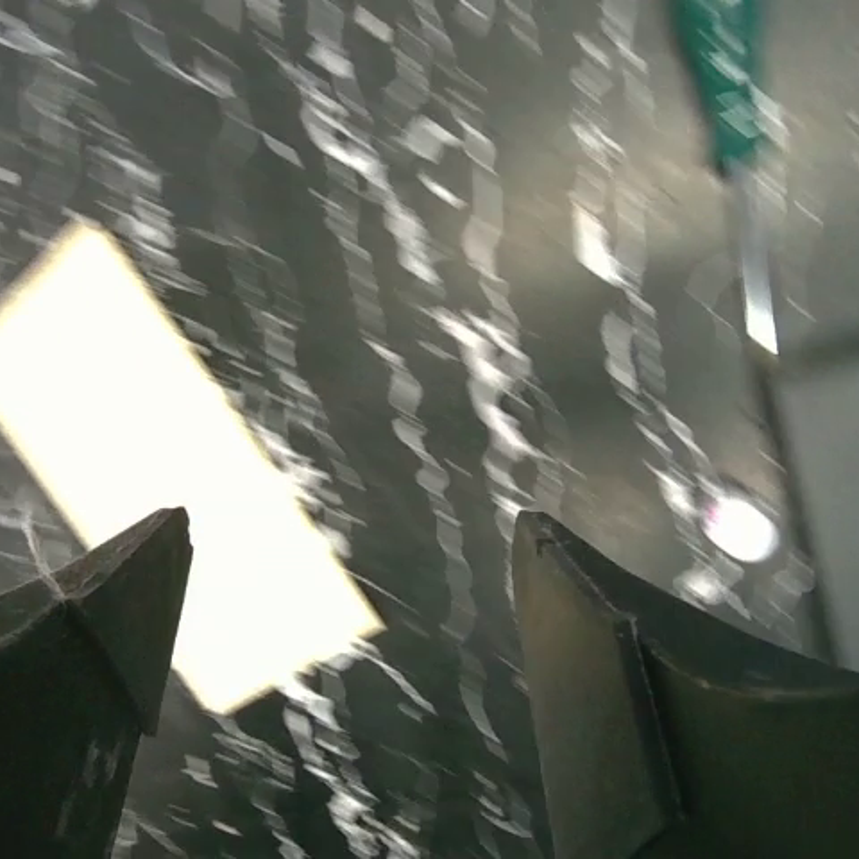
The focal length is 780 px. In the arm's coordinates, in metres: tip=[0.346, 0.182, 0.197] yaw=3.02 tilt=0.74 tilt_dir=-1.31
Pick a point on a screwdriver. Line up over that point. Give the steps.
Screwdriver: at (731, 144)
Where the gripper would land: (506, 399)
Error right in the image ≈ 0.077 m
Error up in the image ≈ 0.092 m
Image right, in the arm's axes = (cos(yaw), sin(yaw)) = (cos(3.02), sin(3.02)) = (-0.993, 0.121)
Image up, in the arm's axes = (-sin(yaw), cos(yaw)) = (-0.121, -0.993)
Move = error right × image right + error up × image up = 0.077 × (-0.993, 0.121) + 0.092 × (-0.121, -0.993) = (-0.088, -0.082) m
New position = tip + move = (0.346, 0.182) + (-0.088, -0.082) = (0.258, 0.100) m
Distance to move = √((-0.088)² + (-0.082)²) = 0.120 m
Lined up already (within 0.02 m)? 0.120 ≥ 0.02, so no
